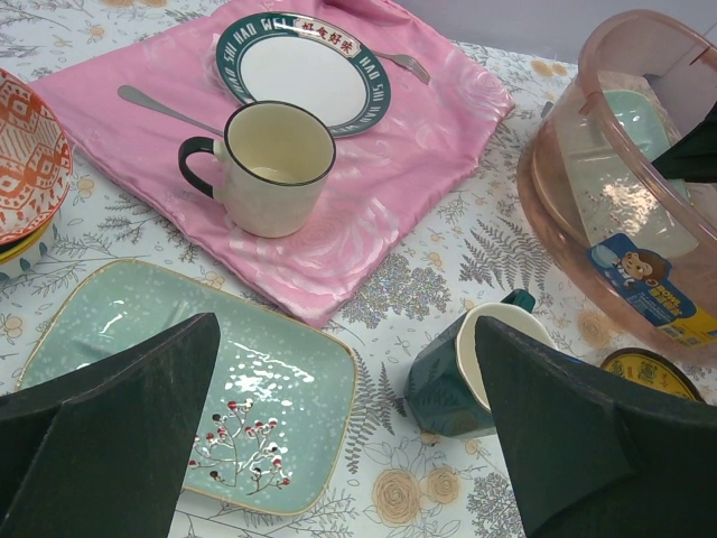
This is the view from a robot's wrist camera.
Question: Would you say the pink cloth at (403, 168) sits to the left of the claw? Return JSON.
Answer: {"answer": false}

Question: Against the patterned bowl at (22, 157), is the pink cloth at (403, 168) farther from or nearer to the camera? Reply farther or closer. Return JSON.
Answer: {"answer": "farther"}

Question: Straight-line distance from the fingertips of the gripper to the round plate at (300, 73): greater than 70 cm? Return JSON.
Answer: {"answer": false}

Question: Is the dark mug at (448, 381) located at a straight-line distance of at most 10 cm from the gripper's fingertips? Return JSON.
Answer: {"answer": false}

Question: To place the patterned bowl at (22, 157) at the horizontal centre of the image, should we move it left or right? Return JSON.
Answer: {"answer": "right"}

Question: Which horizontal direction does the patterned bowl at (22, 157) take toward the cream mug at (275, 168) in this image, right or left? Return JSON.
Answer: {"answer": "right"}

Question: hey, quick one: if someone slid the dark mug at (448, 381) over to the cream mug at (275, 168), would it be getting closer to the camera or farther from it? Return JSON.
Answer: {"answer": "farther"}

